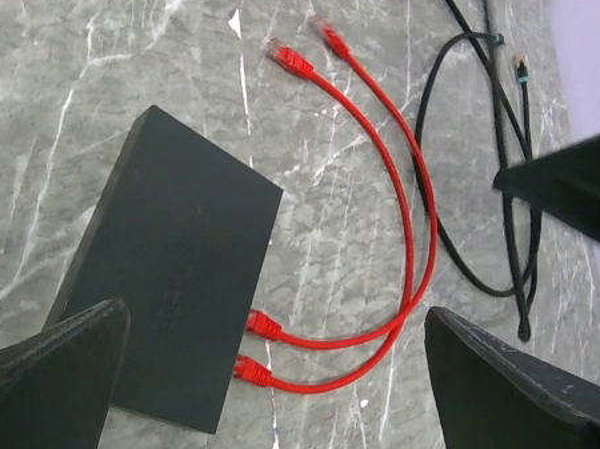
- Compare the depth of the spot at pixel 546,351 and the spot at pixel 266,83. Which is farther?
- The spot at pixel 546,351.
- Compare the depth of the spot at pixel 168,225 and the spot at pixel 411,87. Which is farther?
- The spot at pixel 411,87.
- Tell me if the spot at pixel 44,88 is nearer to the camera than 5 inches.
- No.
- How far is the spot at pixel 131,153 from where the picture was taken?
- 11.0 inches.
- depth from camera for the spot at pixel 178,269
- 11.1 inches.
